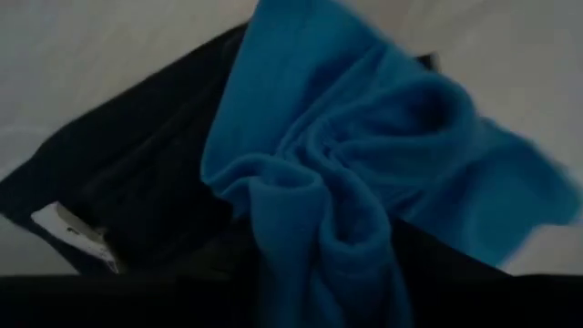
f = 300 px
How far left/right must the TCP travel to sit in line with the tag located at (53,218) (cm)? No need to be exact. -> 12 centimetres left
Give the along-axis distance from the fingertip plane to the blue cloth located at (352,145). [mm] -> 15 millimetres
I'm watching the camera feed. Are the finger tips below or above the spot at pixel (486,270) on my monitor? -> above
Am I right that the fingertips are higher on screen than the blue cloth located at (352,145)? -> no
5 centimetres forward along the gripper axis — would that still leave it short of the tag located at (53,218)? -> no
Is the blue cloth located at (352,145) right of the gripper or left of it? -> right
